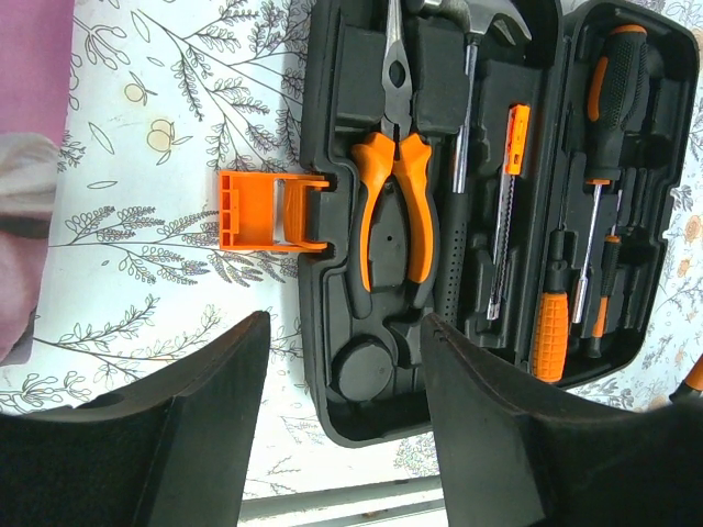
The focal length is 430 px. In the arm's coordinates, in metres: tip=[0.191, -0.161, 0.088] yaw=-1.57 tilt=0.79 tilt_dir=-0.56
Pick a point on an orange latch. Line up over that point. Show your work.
Orange latch: at (247, 192)
Where the gripper would land: (270, 273)
Gap right in the image: about -0.012 m
Gap up in the image: about 0.041 m
Image right, in the arm's axes = (cos(yaw), sin(yaw)) = (cos(-1.57), sin(-1.57)) = (0.001, -1.000)
Image up, in the arm's axes = (-sin(yaw), cos(yaw)) = (1.000, 0.001)
Move = gap right * image right + gap up * image up = -0.012 * (0.001, -1.000) + 0.041 * (1.000, 0.001) = (0.041, 0.012) m
Goal = tip + move = (0.191, -0.161) + (0.041, 0.012) = (0.232, -0.149) m
Distance to move = sqrt(0.041^2 + 0.012^2) = 0.043 m
Already lined up (within 0.02 m)? 0.043 >= 0.02, so no
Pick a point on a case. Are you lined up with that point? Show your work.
Case: at (363, 362)
Where the gripper would land: (270, 273)
Gap right in the image: about 0.044 m
Gap up in the image: about -0.051 m
Image right, in the arm's axes = (cos(yaw), sin(yaw)) = (cos(-1.57), sin(-1.57)) = (0.001, -1.000)
Image up, in the arm's axes = (-sin(yaw), cos(yaw)) = (1.000, 0.001)
Move = gap right * image right + gap up * image up = 0.044 * (0.001, -1.000) + (-0.051) * (1.000, 0.001) = (-0.051, -0.044) m
Goal = tip + move = (0.191, -0.161) + (-0.051, -0.044) = (0.140, -0.205) m
Distance to move = sqrt((-0.051)^2 + (-0.044)^2) = 0.067 m
Lined up (within 0.02 m)? 0.067 >= 0.02, so no
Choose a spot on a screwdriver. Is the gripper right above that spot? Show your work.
Screwdriver: at (618, 96)
Where the gripper would land: (270, 273)
Gap right in the image: about 0.219 m
Gap up in the image: about 0.100 m
Image right, in the arm's axes = (cos(yaw), sin(yaw)) = (cos(-1.57), sin(-1.57)) = (0.001, -1.000)
Image up, in the arm's axes = (-sin(yaw), cos(yaw)) = (1.000, 0.001)
Move = gap right * image right + gap up * image up = 0.219 * (0.001, -1.000) + 0.100 * (1.000, 0.001) = (0.100, -0.219) m
Goal = tip + move = (0.191, -0.161) + (0.100, -0.219) = (0.291, -0.380) m
Distance to move = sqrt(0.100^2 + (-0.219)^2) = 0.241 m
Lined up (within 0.02 m)? 0.241 >= 0.02, so no
